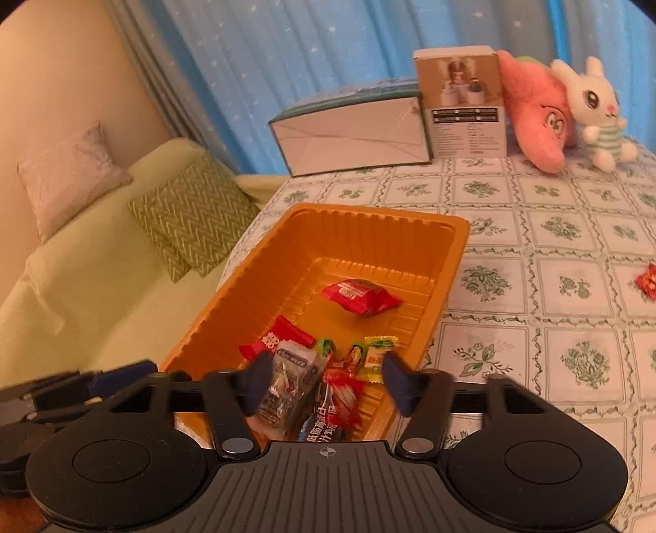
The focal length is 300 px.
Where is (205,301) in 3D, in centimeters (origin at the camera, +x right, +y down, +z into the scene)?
(-40.4, 5.8, 96.2)

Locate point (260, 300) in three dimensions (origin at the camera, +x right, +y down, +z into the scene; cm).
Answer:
(-7.3, 1.9, 32.9)

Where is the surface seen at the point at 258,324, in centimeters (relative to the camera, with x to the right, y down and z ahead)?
(-7.4, 4.4, 32.8)

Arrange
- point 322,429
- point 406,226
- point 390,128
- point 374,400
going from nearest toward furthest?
point 322,429 → point 374,400 → point 406,226 → point 390,128

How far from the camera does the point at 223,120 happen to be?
1.140 metres

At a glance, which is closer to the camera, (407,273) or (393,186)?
(407,273)

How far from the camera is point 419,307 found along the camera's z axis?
0.953ft

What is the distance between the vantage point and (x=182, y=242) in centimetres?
103.1

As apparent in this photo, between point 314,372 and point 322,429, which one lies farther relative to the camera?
point 314,372

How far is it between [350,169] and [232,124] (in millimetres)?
866

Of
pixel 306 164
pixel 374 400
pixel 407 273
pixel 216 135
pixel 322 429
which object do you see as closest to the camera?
pixel 322 429

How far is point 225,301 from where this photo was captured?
299mm

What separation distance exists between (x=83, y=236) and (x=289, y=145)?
35.96 inches

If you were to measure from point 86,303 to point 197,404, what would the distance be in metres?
1.214

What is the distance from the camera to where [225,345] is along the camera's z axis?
298 mm

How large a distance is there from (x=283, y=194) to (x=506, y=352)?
1.467 feet

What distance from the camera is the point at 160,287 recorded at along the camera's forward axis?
1.100 metres

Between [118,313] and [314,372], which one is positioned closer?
[314,372]

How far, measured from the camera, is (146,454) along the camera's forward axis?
0.048 m

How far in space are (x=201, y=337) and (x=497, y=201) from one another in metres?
0.391

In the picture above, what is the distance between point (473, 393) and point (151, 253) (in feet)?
4.163

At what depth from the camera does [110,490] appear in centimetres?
3.5

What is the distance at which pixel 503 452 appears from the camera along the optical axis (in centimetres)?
4.9
